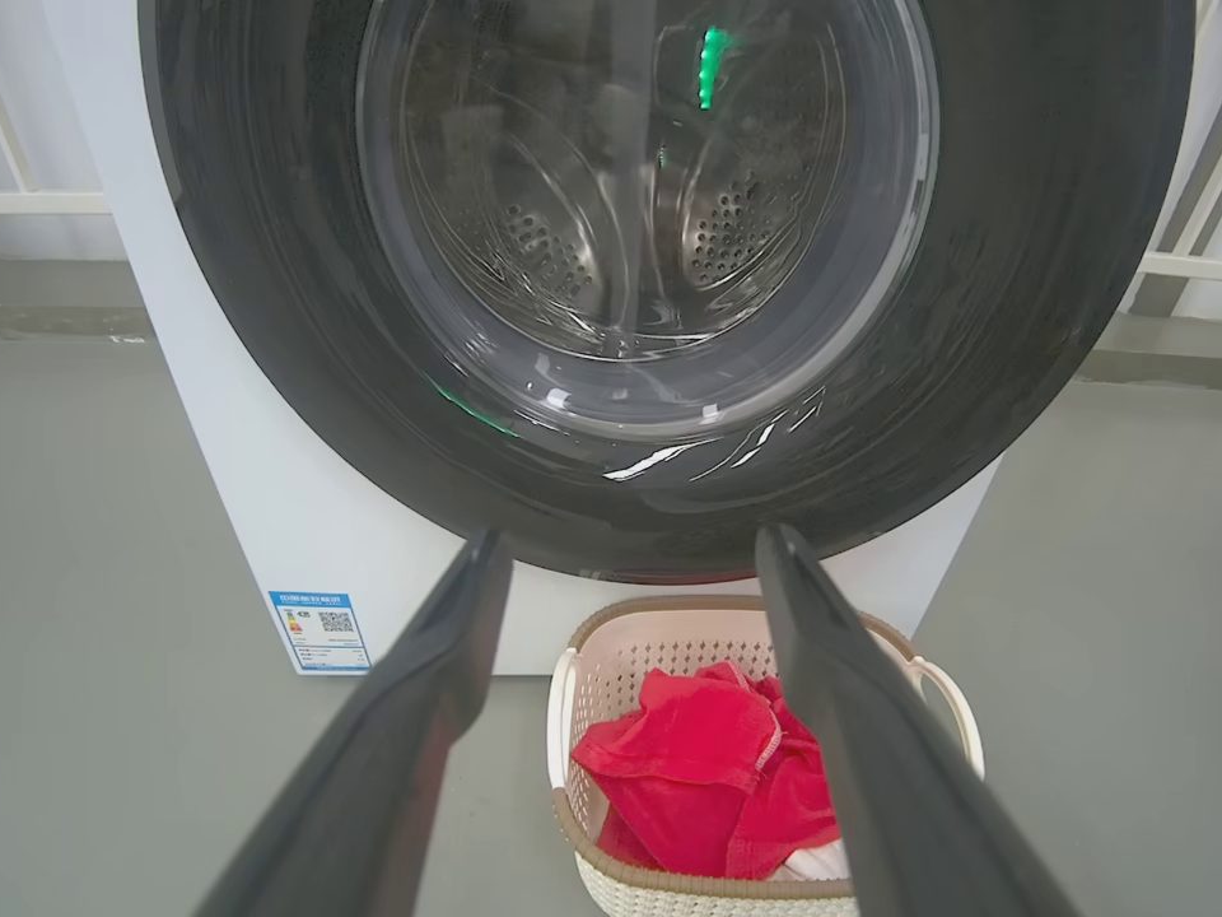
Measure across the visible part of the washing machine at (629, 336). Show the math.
Real size ≈ 52.6 cm
Endpoints: (158, 336), (1095, 336)
Size in the image = 1095 - 158 = 937 px
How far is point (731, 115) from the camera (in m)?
0.35
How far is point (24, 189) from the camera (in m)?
1.01
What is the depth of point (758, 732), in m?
0.42
